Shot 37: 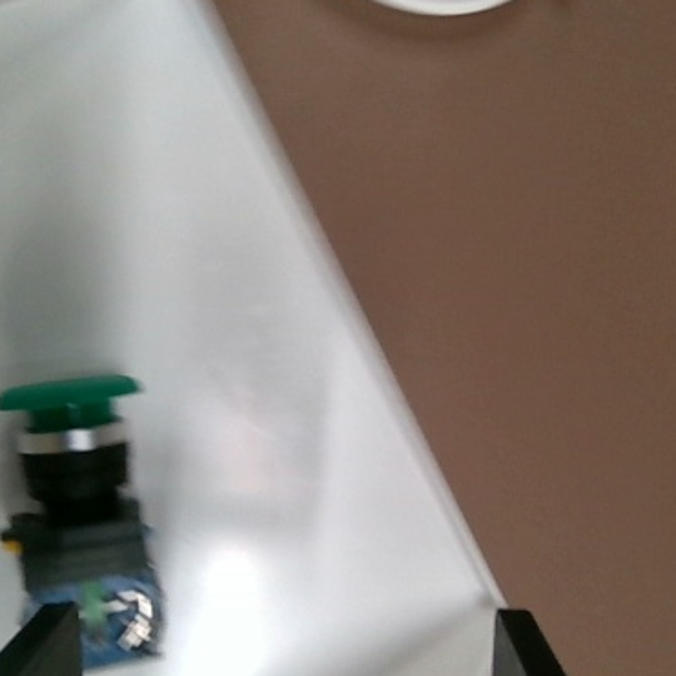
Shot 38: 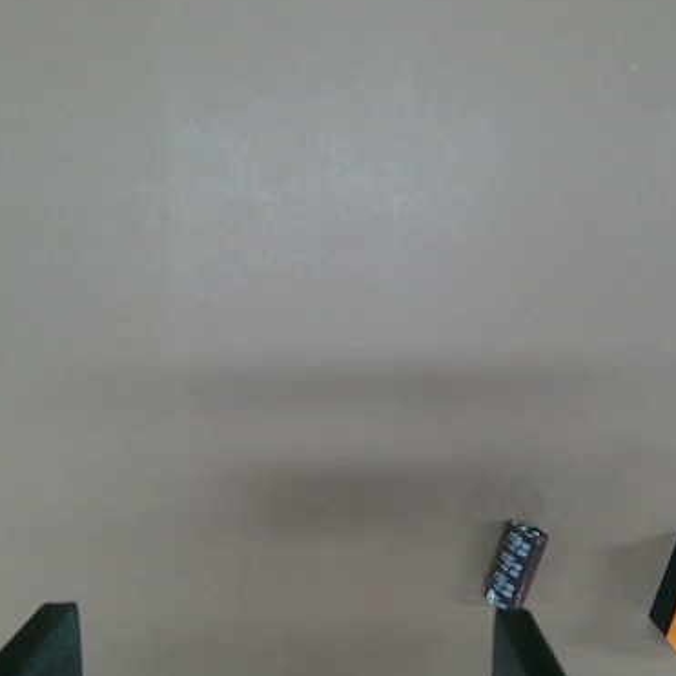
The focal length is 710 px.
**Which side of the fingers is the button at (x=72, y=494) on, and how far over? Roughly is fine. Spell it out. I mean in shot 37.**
Seven centimetres left

